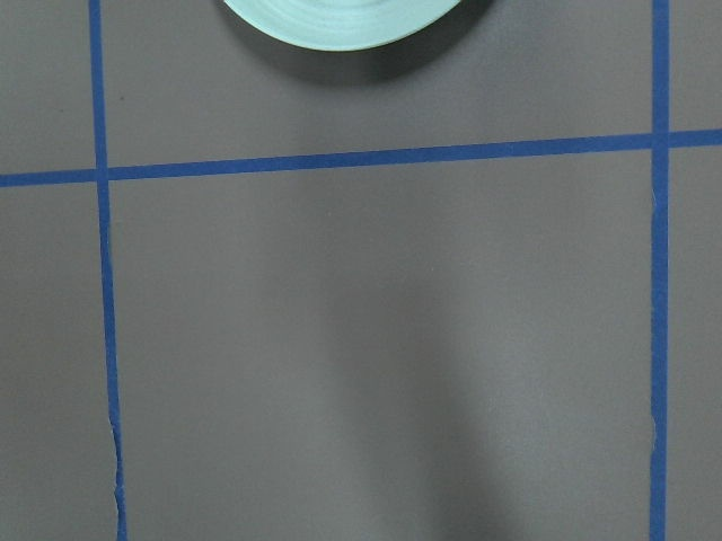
1. am i right that the spot at pixel 182,274 is further from camera than the spot at pixel 670,114
a) No
b) Yes
b
2. am i right that the spot at pixel 31,239 is further from camera than the spot at pixel 573,187
a) No
b) Yes
b
3. Checking: how far is the spot at pixel 641,135 from my camera right now?
a) 34.2 cm
b) 52.9 cm
a
4. The spot at pixel 31,239 is how far from the spot at pixel 670,114?
a) 14.6 cm
b) 26.7 cm
c) 48.7 cm
c
